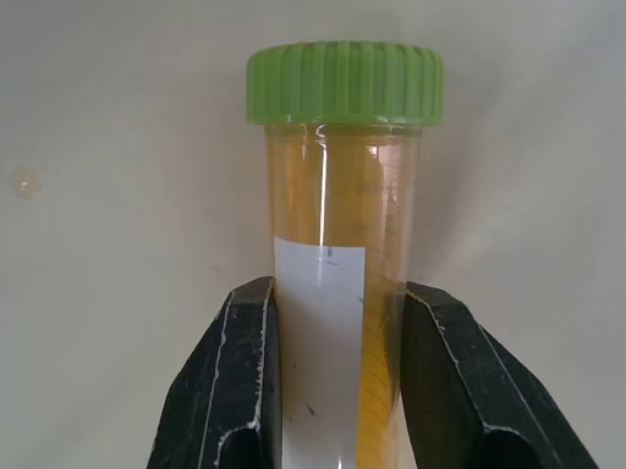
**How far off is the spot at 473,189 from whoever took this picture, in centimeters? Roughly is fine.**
11 centimeters

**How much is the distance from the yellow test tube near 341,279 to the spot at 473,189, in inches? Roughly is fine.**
2 inches

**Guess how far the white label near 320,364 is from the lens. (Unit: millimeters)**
83 millimeters

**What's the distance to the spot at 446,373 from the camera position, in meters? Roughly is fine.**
0.07 meters

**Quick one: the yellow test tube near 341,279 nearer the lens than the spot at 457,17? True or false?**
True

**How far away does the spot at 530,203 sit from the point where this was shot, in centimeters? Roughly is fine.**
11 centimeters

